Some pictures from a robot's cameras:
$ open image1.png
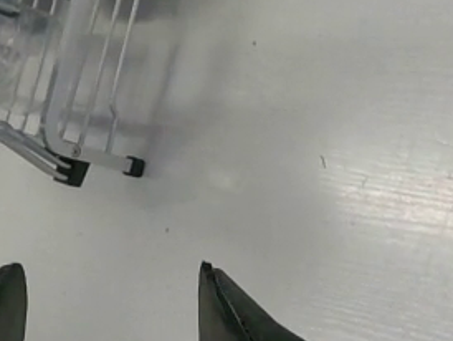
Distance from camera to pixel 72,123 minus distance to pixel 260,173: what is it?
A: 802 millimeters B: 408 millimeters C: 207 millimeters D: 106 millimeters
D
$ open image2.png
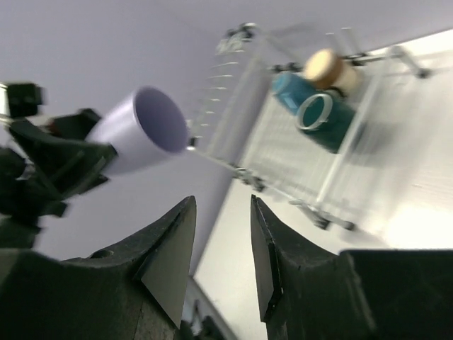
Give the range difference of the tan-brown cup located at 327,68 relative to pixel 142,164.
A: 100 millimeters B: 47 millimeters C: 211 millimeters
C
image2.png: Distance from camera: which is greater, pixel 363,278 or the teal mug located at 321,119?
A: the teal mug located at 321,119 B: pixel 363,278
A
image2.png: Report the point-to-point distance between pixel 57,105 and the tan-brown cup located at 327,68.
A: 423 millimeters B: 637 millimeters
B
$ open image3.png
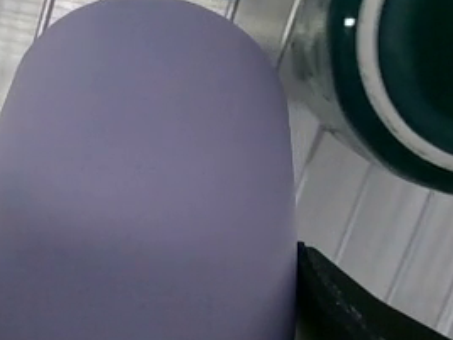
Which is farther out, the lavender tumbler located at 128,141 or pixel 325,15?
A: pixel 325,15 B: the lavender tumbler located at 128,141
A
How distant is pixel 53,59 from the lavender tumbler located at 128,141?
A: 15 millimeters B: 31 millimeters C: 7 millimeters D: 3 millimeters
B
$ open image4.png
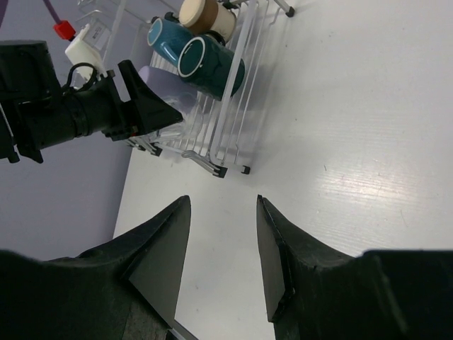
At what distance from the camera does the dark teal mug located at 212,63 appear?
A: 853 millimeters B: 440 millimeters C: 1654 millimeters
B
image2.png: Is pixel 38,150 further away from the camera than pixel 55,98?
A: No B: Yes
A
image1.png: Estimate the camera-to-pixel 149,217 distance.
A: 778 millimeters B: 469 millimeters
B
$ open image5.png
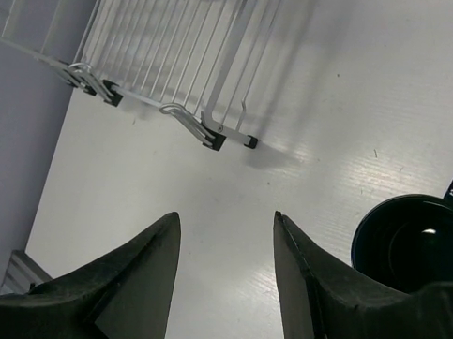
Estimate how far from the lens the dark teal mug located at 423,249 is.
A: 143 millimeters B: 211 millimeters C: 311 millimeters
C
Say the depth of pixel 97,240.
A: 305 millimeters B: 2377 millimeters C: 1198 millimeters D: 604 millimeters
D
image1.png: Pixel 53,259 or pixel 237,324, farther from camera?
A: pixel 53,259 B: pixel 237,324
A
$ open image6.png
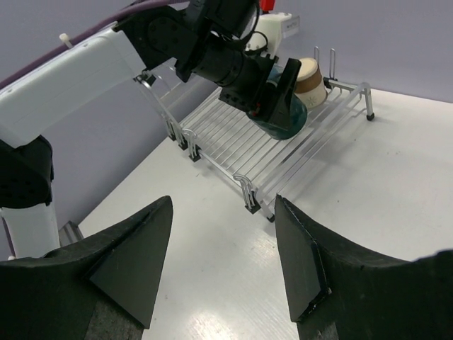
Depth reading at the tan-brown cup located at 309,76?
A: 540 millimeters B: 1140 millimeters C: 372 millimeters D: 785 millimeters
A
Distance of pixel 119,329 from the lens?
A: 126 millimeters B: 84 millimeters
B
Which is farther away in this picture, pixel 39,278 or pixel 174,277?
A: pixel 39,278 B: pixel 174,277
B
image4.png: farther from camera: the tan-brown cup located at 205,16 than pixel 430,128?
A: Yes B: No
A
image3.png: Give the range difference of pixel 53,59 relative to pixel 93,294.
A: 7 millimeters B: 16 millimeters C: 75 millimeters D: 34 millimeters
D
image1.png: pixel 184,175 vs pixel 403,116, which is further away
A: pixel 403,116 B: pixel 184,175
B
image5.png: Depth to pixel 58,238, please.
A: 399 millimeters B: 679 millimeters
B
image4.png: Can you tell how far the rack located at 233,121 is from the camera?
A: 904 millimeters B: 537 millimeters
B
